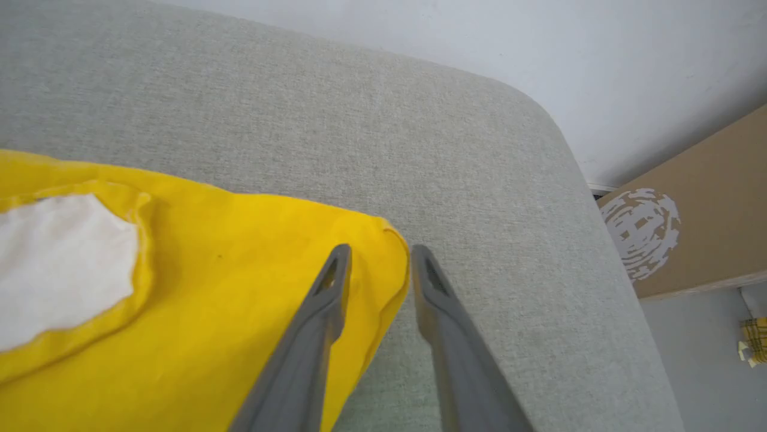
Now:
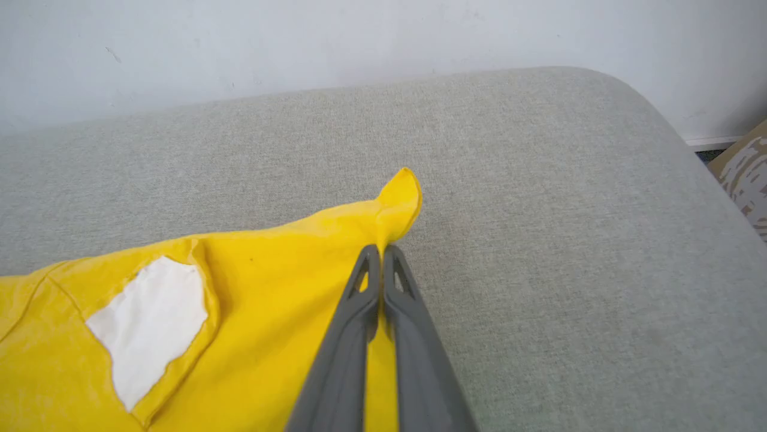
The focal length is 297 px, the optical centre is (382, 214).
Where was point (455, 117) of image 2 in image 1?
[394, 94]
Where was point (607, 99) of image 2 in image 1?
[531, 120]
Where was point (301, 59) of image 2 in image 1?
out of view
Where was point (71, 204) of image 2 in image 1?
out of view
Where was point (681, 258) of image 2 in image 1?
[566, 272]
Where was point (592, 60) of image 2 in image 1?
[522, 88]
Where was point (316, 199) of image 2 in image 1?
[213, 136]
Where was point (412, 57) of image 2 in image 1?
[363, 27]
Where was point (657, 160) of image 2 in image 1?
[561, 183]
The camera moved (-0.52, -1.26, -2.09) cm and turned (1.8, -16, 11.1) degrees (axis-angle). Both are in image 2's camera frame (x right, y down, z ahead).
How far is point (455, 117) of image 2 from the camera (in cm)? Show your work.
Match in image 1: (394, 94)
Lens distortion: small
With the camera's turn undone = (394, 94) rotated by (-1.8, 16, -11.1) degrees = (455, 92)
Disparity in y = 92 - 117 = -25 px
Pixels from centre = 92 - 214 = -122 px
Depth = (focal length · move down - pixels from centre · move ahead) / disparity = (297 · (-1.26) - (-122) · (-2.09)) / (-25) = (-374.22 - 254.98) / (-25) = -629.2 / (-25) = 25.2 cm
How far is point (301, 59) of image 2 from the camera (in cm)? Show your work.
Match in image 1: out of view, so can't triangulate
Depth by eye ≈ 37.6 cm
